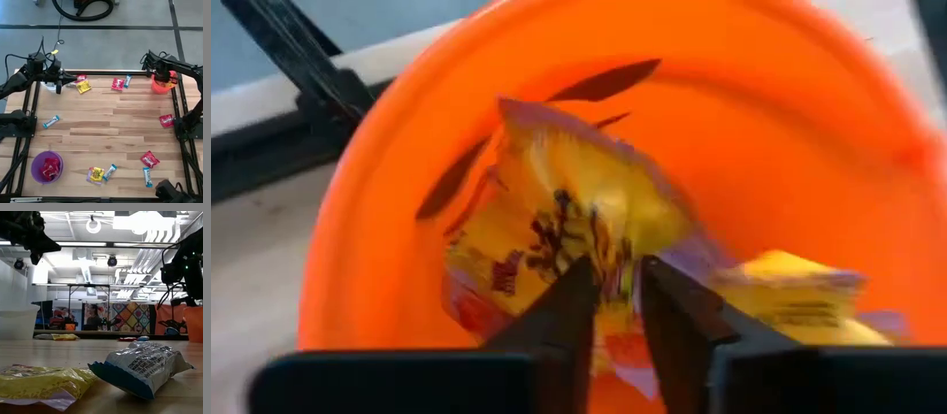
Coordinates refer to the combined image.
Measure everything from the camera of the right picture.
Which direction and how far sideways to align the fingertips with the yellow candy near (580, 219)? left by 0.012 meters
